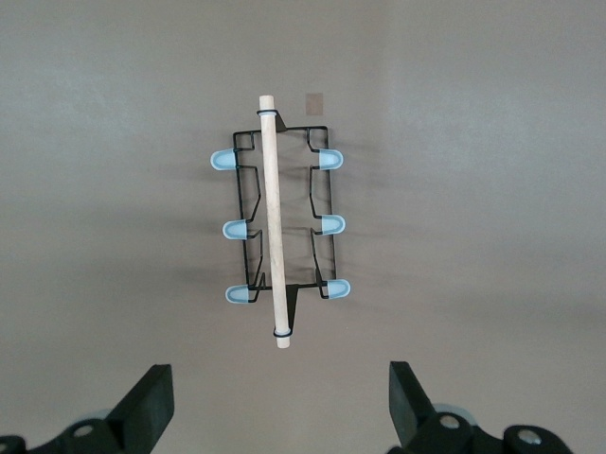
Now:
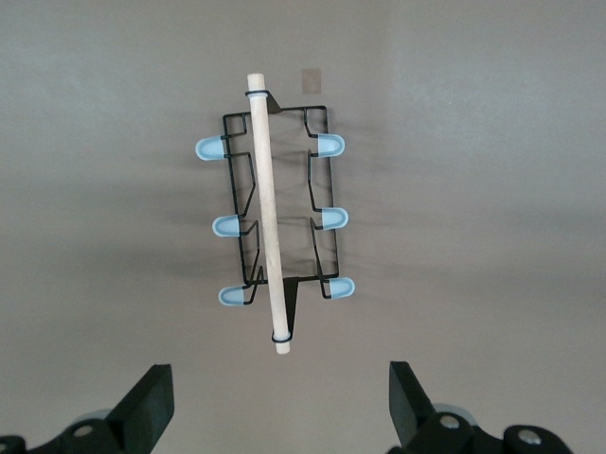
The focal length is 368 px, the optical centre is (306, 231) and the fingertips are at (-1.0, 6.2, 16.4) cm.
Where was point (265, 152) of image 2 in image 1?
[273, 164]
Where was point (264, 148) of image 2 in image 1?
[272, 159]
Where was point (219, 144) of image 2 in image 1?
[231, 156]
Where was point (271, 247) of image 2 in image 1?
[276, 248]
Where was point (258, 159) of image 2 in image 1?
[267, 169]
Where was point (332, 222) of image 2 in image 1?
[331, 228]
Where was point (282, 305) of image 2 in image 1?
[284, 303]
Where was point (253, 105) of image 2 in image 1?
[263, 122]
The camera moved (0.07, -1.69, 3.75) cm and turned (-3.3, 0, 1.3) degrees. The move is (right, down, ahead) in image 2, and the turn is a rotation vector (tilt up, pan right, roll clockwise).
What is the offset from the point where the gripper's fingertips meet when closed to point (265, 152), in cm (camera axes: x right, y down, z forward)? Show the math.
Match in image 1: (273, 164)
Lens distortion: small
Corrected for the turn = (273, 164) rotated by (3.3, 0, -1.3) degrees = (271, 143)
Shift in y = 143 − 152 = -9 px, too small to triangulate
Depth ≈ 30.3 cm
Right of the camera = (x − centre x) × depth ÷ focal length = (265 − 306) × 30.3 ÷ 368 = -3.4 cm
Down from the camera = (y − centre y) × depth ÷ focal length = (152 − 231) × 30.3 ÷ 368 = -6.5 cm
Offset = (right, down, depth) − fingertips = (-3.4, -6.5, 30.3) − (-1.0, 6.2, 16.4) = (-2.4, -12.7, 13.9) cm
Between the fingers? no
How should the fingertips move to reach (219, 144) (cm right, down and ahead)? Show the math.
Match in image 1: (231, 156)
Lens distortion: small
Corrected for the turn = (231, 156) rotated by (3.3, 0, -1.3) degrees = (228, 135)
Shift in x = 228 − 219 = 9 px, too small to triangulate
Depth ≈ 32.5 cm
Right of the camera = (x − centre x) × depth ÷ focal length = (219 − 306) × 32.5 ÷ 368 = -7.7 cm
Down from the camera = (y − centre y) × depth ÷ focal length = (144 − 231) × 32.5 ÷ 368 = -7.7 cm
Offset = (right, down, depth) − fingertips = (-7.7, -7.7, 32.5) − (-1.0, 6.2, 16.4) = (-6.7, -13.9, 16.1) cm
Between the fingers? no
